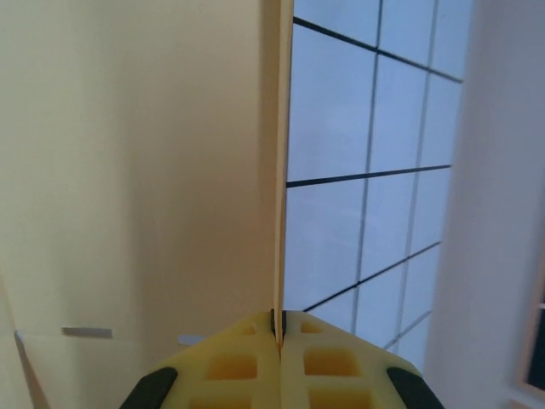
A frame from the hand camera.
<question>Who is nearer to the camera, the spot at [82, 139] or the spot at [301, 281]?</question>
<answer>The spot at [82, 139]</answer>
<question>What's the distance between the spot at [244, 43] and the spot at [82, 139], in cm?</question>
<answer>Approx. 8.8cm</answer>
<question>which of the spot at [230, 168] and the spot at [329, 60] does the camera see from farther away</question>
<answer>The spot at [329, 60]</answer>
<question>How far into the scene is the spot at [244, 43], counting from the camera, in cm?</question>
<answer>Approx. 15.2cm</answer>
